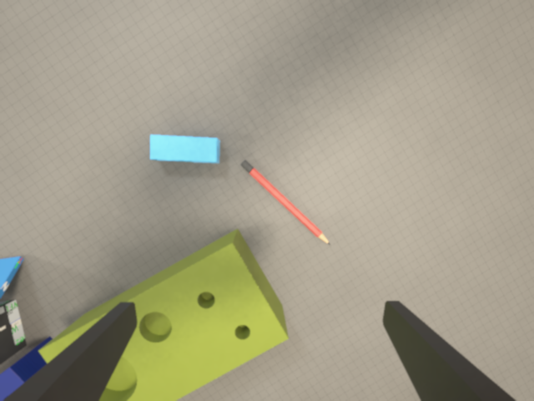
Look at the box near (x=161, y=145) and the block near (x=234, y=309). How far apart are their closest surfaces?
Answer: approximately 71 mm
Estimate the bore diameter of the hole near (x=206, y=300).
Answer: approximately 15 mm
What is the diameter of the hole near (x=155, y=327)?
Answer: approximately 28 mm
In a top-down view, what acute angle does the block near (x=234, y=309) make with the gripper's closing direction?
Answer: approximately 29°
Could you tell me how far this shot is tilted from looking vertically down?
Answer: approximately 6°
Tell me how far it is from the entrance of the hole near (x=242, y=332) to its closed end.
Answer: approximately 19 mm
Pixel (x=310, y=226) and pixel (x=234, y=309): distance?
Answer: approximately 111 mm
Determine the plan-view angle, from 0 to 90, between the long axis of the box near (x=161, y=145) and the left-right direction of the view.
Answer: approximately 3°
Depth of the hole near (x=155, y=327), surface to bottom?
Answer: approximately 11 mm
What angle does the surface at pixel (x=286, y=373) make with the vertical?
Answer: approximately 90°
